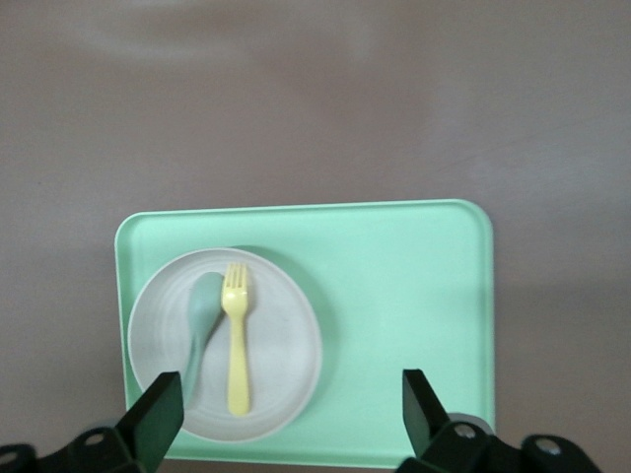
The plate seen at x=281, y=345 sits on which side of the fingers, left or right?
1. right
2. left
Answer:
2.
What's the approach distance from the fingertips to the plate seen at x=281, y=345?
1. 13.4 centimeters
2. 21.5 centimeters
Answer:
2.
